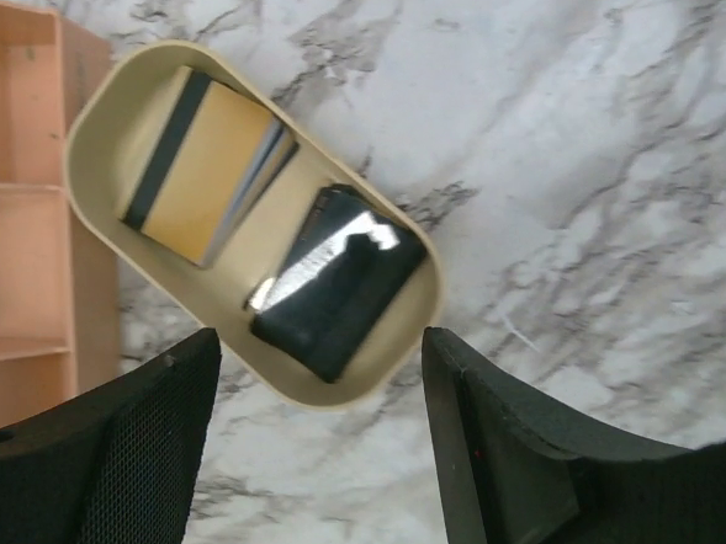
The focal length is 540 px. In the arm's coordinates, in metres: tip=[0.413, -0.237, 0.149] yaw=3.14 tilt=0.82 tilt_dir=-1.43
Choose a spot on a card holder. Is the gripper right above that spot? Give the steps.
Card holder: at (354, 257)
Where the gripper would land: (366, 296)
Error right in the image ≈ -0.006 m
Error up in the image ≈ 0.020 m
Image right, in the arm's axes = (cos(yaw), sin(yaw)) = (cos(3.14), sin(3.14)) = (-1.000, 0.002)
Image up, in the arm's axes = (-sin(yaw), cos(yaw)) = (-0.002, -1.000)
Move = error right × image right + error up × image up = -0.006 × (-1.000, 0.002) + 0.020 × (-0.002, -1.000) = (0.006, -0.020) m
Goal = tip + move = (0.413, -0.237) + (0.006, -0.020) = (0.419, -0.257) m
Distance to move = √(0.006² + (-0.020)²) = 0.021 m
Lined up (within 0.02 m)? 0.021 ≥ 0.02, so no
